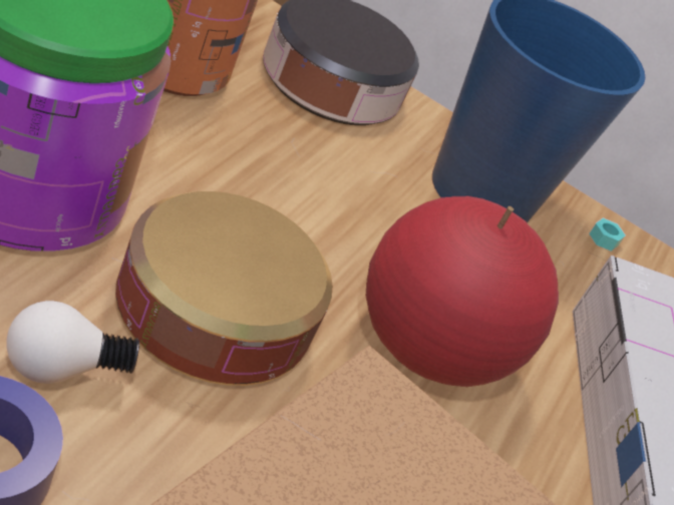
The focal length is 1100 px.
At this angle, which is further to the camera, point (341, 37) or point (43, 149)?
point (341, 37)

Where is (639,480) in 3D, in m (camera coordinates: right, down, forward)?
(0.119, 0.089, 0.430)

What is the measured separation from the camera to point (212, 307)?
16.43 inches

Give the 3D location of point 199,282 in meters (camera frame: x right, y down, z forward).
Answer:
(-0.053, 0.011, 0.425)

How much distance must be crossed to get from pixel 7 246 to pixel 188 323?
0.301 feet

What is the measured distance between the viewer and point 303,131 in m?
0.59

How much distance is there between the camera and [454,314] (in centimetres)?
43.4

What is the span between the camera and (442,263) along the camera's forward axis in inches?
17.20

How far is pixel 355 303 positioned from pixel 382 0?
0.60 metres

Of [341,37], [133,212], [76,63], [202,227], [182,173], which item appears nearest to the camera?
[76,63]

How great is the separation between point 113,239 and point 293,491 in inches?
6.94

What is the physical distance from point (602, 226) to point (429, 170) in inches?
4.00

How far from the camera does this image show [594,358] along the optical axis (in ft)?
1.68

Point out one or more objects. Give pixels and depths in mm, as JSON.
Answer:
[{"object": "can", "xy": [340, 60], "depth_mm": 588}, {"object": "nut", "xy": [607, 234], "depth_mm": 606}, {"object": "cup", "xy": [532, 105], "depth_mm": 526}]

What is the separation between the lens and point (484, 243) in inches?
17.35

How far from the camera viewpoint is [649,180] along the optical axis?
1.00m

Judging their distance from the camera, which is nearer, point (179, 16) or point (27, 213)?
point (27, 213)

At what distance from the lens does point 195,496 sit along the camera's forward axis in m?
0.33
